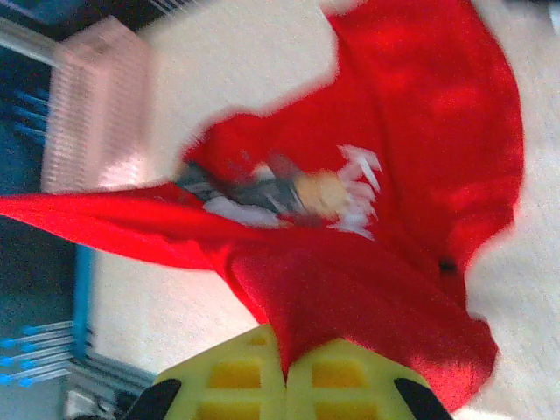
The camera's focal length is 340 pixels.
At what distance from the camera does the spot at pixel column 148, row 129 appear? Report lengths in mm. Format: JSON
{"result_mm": 698}
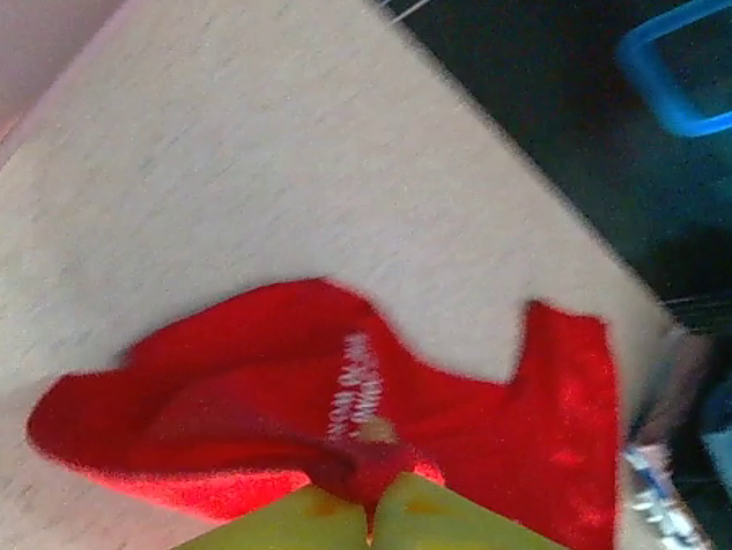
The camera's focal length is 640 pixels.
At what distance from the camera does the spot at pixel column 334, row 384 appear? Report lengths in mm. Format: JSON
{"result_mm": 430}
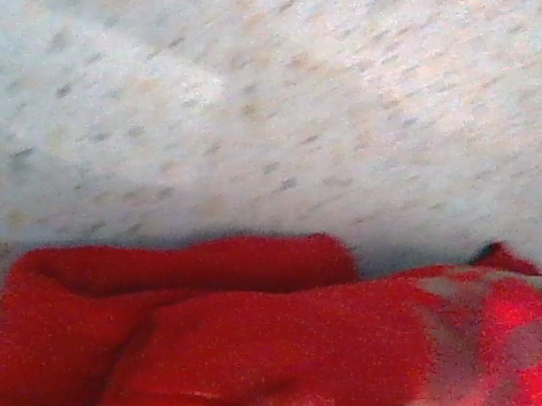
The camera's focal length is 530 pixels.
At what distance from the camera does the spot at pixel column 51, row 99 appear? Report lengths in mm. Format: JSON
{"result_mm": 82}
